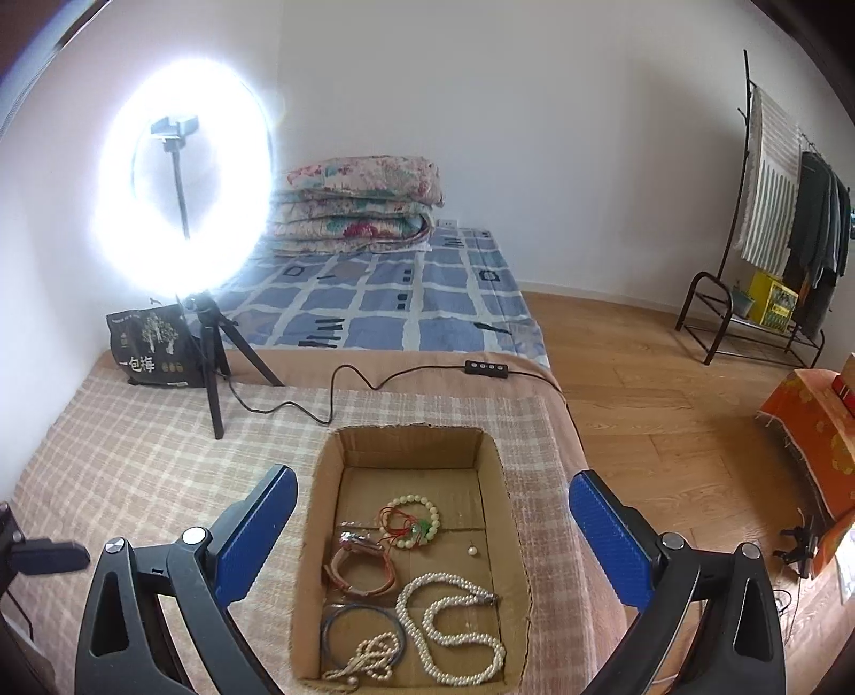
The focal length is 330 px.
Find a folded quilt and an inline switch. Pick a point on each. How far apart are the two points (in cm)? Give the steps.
Folded quilt: at (358, 206), depth: about 94.6 cm
Inline switch: at (484, 368), depth: about 51.4 cm
Gap across the image: about 61.0 cm
Depth gap = 94.6 - 51.4 = 43.2 cm
Distance = sqrt(gap across the image^2 + depth gap^2) = sqrt(61.0^2 + 43.2^2) = 74.7 cm
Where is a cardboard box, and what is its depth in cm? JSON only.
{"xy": [326, 471], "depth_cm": 30.9}
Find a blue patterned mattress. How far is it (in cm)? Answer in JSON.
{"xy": [385, 300], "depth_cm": 76.2}
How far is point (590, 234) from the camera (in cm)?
140.1
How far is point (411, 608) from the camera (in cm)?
23.4
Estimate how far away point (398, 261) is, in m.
0.981
